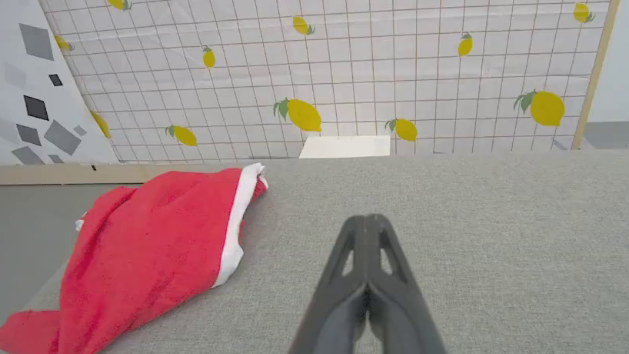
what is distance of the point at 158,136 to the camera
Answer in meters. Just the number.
1.091
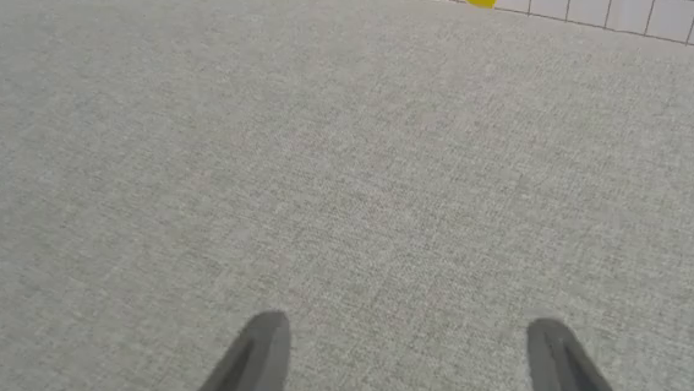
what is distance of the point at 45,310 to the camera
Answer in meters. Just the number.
0.167
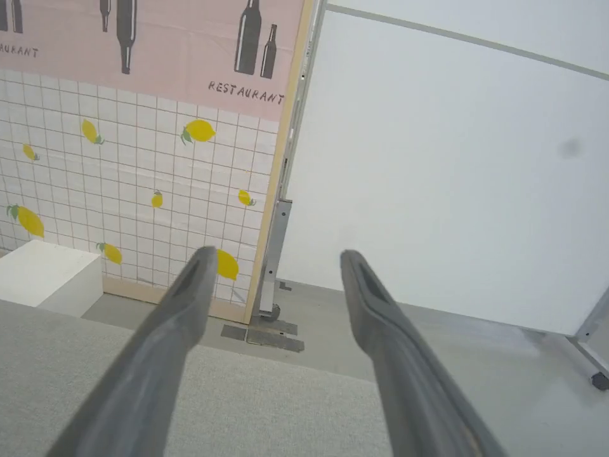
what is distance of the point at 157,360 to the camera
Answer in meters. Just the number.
0.064
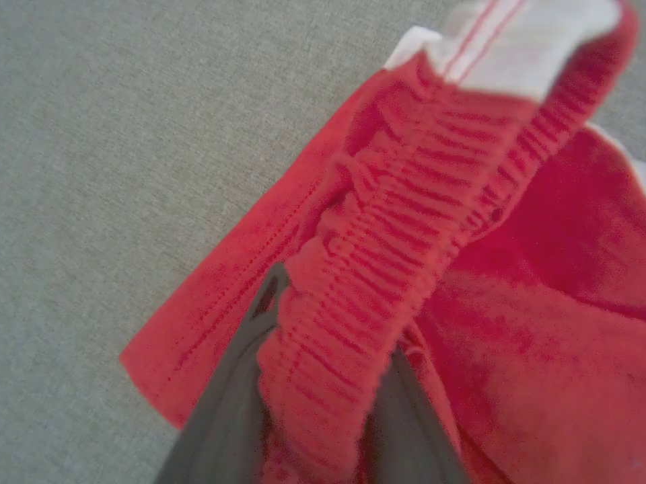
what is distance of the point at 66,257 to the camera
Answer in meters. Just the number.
0.132
